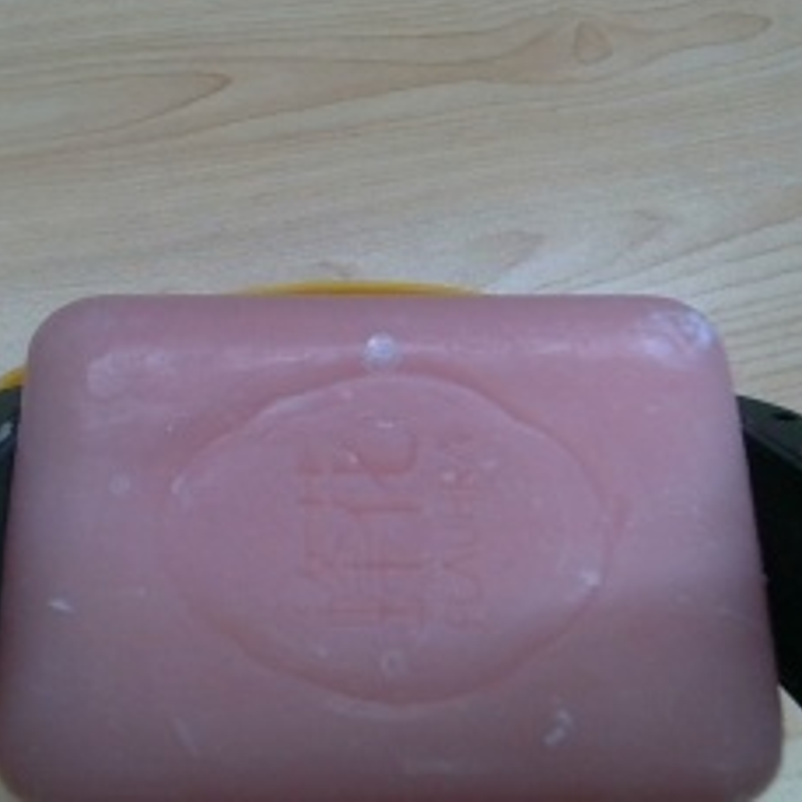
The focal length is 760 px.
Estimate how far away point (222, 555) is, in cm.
7.1
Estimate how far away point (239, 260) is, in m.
0.19
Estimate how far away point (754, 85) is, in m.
0.22
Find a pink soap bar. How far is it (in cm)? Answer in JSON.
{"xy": [386, 583], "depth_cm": 7.0}
